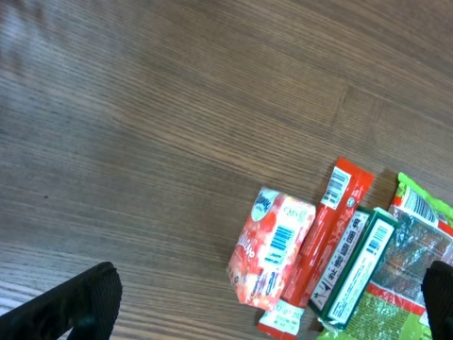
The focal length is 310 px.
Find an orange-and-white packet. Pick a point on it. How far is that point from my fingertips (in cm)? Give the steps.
Where the fingertips would meet: at (270, 279), depth ≈ 9.5 cm
Orange-and-white packet: at (282, 215), depth ≈ 19.1 cm
Forward = object depth − fingertip depth = 19.1 − 9.5 = 9.6 cm
Right of the fingertips ≈ 0.7 cm
Down from the fingertips ≈ -0.6 cm
Total distance = √(forward² + right² + down²) = √(9.6² + 0.7² + (-0.6)²) = 9.6 cm
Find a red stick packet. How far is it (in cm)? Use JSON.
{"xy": [351, 180], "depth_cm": 25.3}
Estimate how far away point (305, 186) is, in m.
0.25
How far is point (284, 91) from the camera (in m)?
0.24
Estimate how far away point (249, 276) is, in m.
0.19
